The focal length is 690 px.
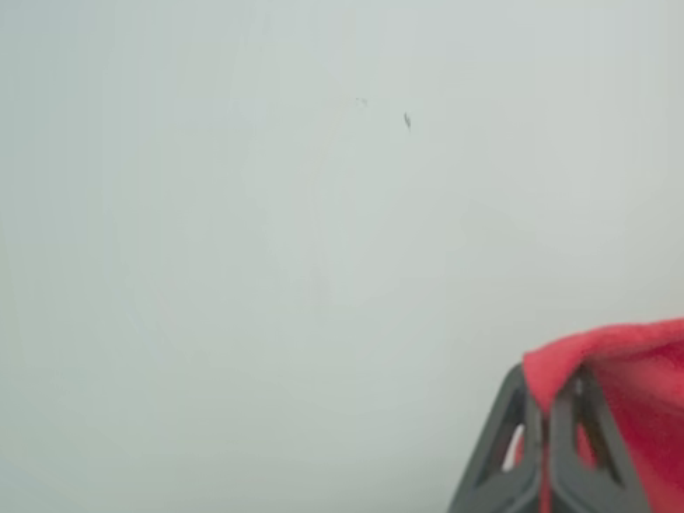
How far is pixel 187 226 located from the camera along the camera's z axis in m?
0.496

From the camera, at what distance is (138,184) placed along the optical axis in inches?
19.14

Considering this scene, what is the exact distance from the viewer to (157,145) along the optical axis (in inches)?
18.98

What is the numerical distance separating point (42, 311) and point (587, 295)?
0.390 m

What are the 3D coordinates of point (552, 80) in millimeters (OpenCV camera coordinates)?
(153, -132, 499)

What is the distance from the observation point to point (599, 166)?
1.708ft

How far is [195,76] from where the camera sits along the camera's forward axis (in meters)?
0.475

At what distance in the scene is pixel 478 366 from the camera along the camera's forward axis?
1.805ft

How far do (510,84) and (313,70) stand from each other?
5.43 inches

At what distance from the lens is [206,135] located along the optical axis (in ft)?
1.588

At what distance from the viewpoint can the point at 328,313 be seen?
20.60 inches

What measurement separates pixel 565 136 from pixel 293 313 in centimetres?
24.2

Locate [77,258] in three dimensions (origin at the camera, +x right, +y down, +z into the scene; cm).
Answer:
(-16.2, 0.3, 49.4)

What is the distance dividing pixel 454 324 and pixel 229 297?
165 millimetres

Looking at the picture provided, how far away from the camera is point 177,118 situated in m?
0.480

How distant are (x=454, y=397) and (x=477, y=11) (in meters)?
0.294

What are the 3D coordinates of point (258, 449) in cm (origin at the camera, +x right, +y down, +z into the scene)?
(-6.2, 14.6, 54.4)

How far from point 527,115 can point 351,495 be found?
1.091 feet
